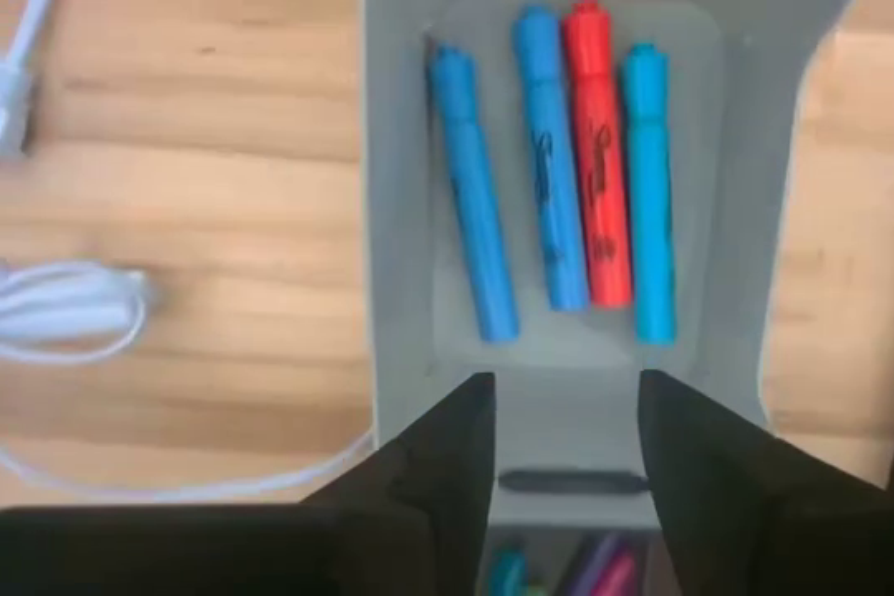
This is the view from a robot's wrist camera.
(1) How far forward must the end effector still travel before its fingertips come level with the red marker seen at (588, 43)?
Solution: ~13.0 centimetres.
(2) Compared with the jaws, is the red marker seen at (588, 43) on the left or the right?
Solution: Right.
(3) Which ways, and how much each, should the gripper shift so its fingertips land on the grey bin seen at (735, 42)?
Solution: 7.1 centimetres to the right, then 7.7 centimetres up, then 12.9 centimetres forward.
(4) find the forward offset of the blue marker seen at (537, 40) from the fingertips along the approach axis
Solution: ~13.0 centimetres.
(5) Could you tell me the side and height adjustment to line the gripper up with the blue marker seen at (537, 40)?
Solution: 0.4 centimetres to the left, then 7.8 centimetres up.
